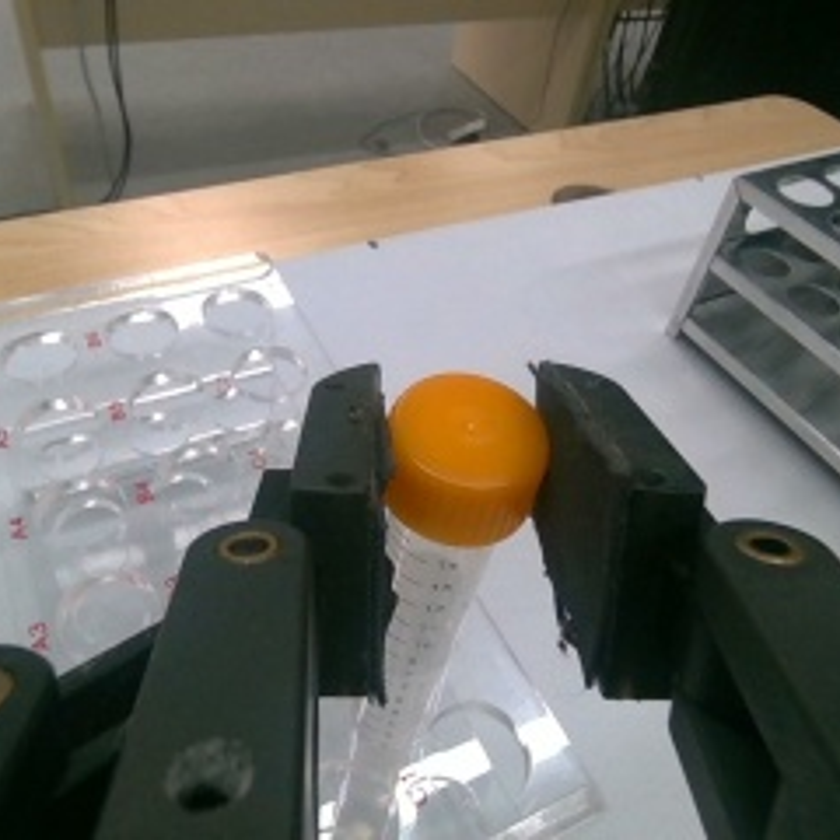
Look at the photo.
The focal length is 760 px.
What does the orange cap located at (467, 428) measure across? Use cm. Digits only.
1.7
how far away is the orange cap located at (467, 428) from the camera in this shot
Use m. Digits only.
0.086
